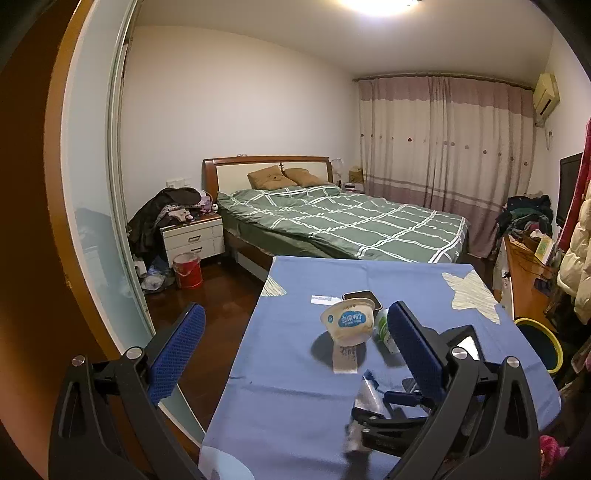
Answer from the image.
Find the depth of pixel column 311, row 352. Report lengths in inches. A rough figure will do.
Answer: approximately 13 inches
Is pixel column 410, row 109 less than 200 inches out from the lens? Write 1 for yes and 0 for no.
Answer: 1
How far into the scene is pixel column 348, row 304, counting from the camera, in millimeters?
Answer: approximately 334 millimeters
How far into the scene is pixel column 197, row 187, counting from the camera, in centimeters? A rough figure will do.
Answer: approximately 218 centimeters
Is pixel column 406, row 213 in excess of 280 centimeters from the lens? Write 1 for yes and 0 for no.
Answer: 0
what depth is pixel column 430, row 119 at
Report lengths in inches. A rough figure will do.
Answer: approximately 97 inches
